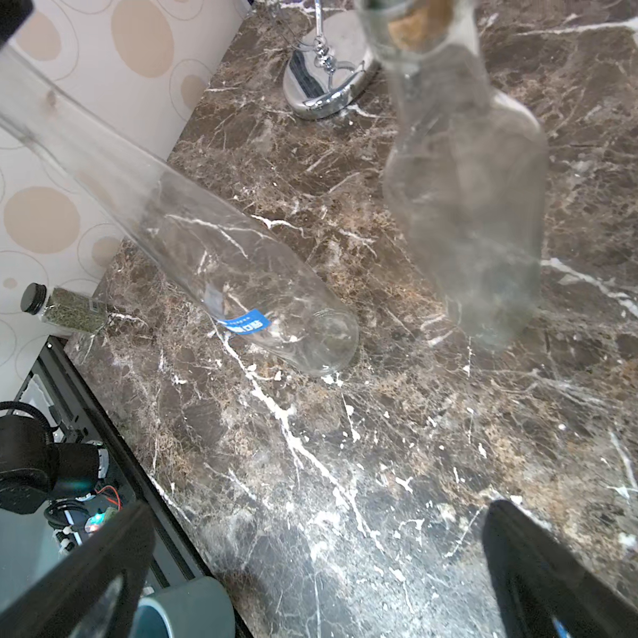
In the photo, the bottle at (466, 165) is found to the right of the gripper.
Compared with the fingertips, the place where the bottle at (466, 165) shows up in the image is higher.
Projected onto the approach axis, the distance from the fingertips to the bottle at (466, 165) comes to 7 centimeters.
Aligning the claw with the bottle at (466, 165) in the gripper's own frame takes 5 centimeters to the right and 8 centimeters up.
